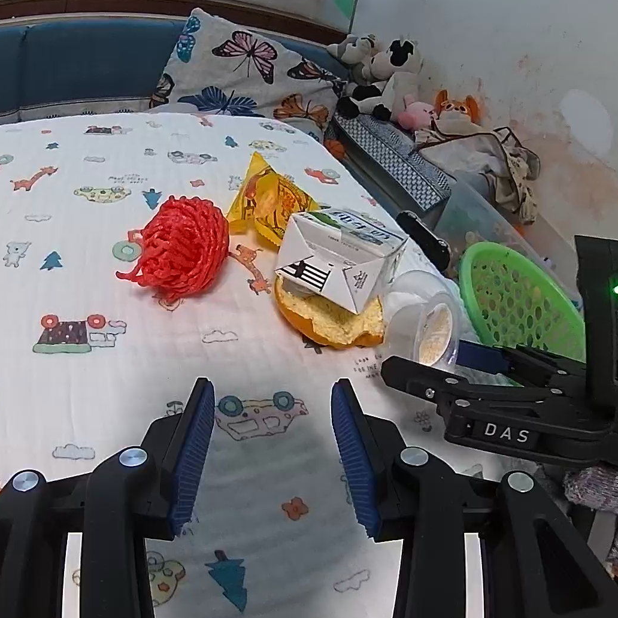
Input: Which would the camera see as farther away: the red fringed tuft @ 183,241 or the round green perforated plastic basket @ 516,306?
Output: round green perforated plastic basket
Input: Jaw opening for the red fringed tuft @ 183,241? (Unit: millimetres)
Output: 53
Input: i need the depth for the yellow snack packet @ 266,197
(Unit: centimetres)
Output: 28.0
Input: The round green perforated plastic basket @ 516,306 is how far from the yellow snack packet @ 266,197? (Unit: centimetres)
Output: 42.6
